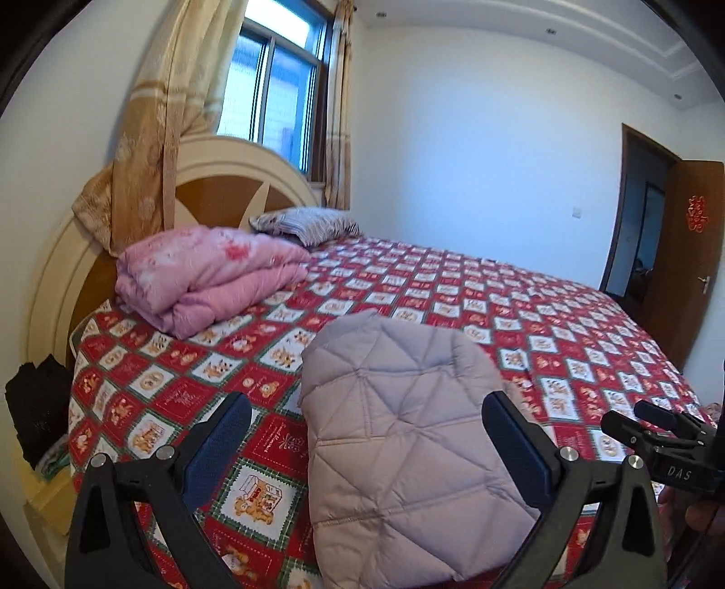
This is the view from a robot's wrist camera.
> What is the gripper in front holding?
Nothing, its jaws are open
> Who is nearer to the camera, the red patterned cover near (520, 317) or the folded pale grey-pink quilted jacket near (408, 448)?
The folded pale grey-pink quilted jacket
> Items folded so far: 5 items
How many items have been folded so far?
So far, 5 items have been folded.
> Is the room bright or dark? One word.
Bright
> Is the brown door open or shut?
Open
> does the surface at (429, 521) sit closer to the lens than the round headboard near (212, 181) does
Yes or no?
Yes
> Work out how far the surface at (323, 372) is from the camera's viewpoint. Report lengths in centimetres.
33 cm
